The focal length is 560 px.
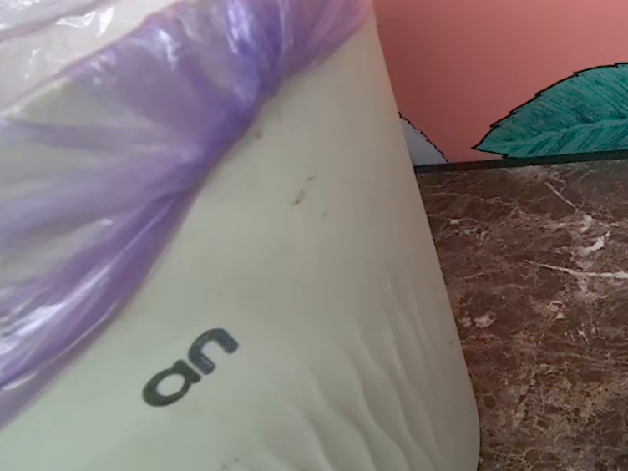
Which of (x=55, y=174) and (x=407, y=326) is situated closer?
(x=55, y=174)

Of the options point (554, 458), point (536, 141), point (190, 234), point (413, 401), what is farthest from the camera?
point (536, 141)

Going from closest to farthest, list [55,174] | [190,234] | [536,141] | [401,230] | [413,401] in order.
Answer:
[55,174] → [190,234] → [401,230] → [413,401] → [536,141]

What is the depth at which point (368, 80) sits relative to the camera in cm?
18.3

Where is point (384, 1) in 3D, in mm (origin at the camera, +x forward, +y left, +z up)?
(503, -64, 193)

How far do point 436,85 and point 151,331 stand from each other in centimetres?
44.7

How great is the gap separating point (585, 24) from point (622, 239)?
0.586 ft

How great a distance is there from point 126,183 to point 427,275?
0.474 ft

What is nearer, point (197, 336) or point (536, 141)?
point (197, 336)

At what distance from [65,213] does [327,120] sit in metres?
0.066

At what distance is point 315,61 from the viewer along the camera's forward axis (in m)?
0.148

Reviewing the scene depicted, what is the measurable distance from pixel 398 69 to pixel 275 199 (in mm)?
422

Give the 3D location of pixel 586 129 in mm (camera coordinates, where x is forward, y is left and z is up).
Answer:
(496, -260, 97)

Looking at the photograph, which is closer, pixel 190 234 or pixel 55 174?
pixel 55 174

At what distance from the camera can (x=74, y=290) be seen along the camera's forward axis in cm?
13.0

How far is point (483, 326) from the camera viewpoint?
402 mm

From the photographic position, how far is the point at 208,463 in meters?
0.174

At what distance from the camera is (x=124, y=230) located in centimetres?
12.9

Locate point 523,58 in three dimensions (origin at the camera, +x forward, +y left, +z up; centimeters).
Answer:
(48.0, -18.7, 15.0)

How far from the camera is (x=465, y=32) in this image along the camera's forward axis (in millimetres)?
488

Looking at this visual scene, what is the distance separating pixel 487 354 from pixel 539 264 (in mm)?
85

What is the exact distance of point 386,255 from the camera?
0.656 ft

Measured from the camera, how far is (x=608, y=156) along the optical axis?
0.470 meters
